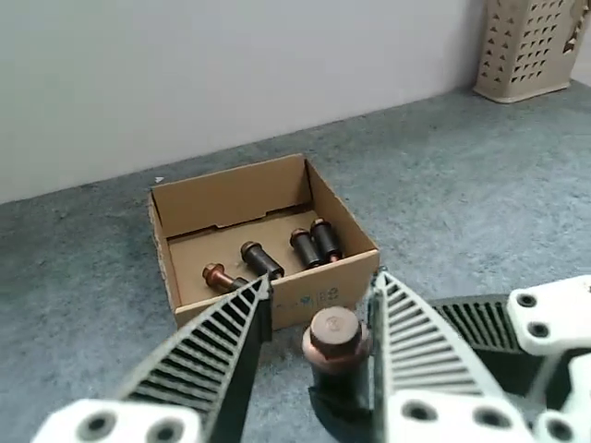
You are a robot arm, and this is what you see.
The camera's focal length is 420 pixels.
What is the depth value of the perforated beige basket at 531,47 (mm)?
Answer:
approx. 589 mm
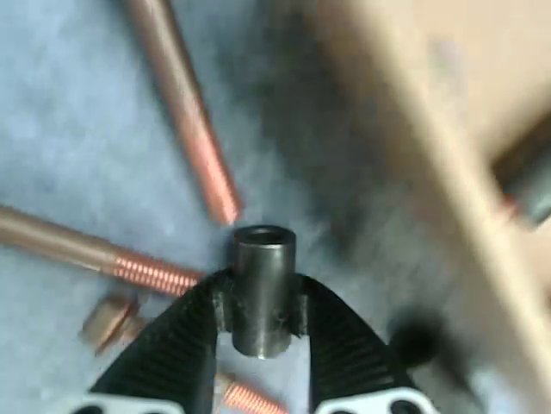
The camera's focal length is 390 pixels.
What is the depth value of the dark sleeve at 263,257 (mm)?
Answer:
approx. 97 mm
